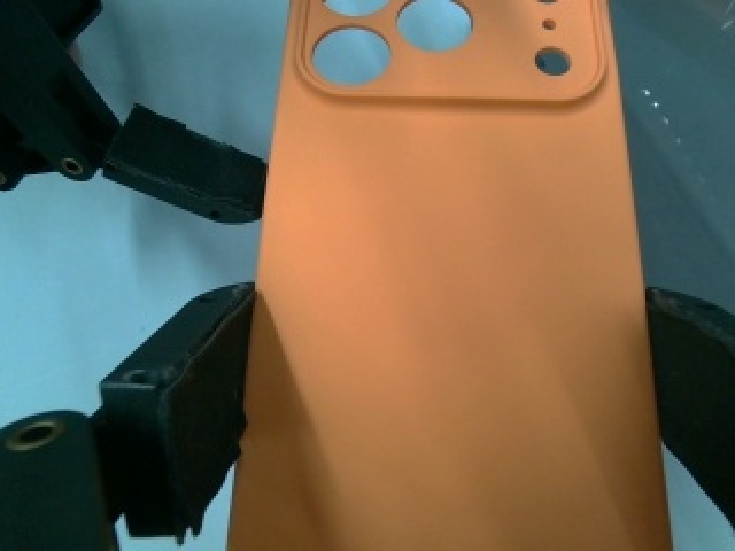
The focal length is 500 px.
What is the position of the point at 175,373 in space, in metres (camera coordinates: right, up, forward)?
(-0.023, -0.012, 0.062)

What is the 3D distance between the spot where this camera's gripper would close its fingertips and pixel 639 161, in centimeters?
11.8

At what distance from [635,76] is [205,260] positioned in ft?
0.585

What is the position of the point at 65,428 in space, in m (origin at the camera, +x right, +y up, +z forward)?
(-0.035, -0.018, 0.059)

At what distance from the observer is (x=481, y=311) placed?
0.266 feet

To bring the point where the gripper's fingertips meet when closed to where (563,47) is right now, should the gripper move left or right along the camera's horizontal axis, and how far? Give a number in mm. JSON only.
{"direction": "right", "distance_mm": 22}

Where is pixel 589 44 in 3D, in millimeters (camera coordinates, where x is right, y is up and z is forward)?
(42, 44, 92)

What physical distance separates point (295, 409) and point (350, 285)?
0.071ft

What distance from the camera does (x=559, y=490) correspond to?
2.87 inches

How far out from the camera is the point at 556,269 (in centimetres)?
8.2

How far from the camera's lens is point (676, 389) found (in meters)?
0.073

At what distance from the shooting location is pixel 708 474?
0.068m

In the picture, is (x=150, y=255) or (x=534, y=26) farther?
(x=150, y=255)

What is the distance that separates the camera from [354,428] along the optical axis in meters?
0.078

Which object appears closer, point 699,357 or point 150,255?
point 699,357

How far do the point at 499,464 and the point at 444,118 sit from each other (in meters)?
0.060

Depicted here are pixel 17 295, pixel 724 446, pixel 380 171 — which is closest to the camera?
pixel 724 446

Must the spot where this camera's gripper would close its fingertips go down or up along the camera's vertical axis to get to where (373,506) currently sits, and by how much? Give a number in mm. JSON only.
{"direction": "down", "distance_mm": 29}

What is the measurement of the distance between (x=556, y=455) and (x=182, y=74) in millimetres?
195

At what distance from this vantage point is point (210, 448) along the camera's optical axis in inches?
2.74

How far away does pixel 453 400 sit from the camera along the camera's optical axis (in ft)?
0.256

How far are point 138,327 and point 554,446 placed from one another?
13.8 cm

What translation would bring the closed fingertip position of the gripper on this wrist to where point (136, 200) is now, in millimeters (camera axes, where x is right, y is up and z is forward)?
(-97, 33, 70)

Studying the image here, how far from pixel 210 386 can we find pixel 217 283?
0.105 metres

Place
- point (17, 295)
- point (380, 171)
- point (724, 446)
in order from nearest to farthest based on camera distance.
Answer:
1. point (724, 446)
2. point (380, 171)
3. point (17, 295)

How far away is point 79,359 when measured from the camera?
16.3cm

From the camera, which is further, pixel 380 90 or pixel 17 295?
pixel 17 295
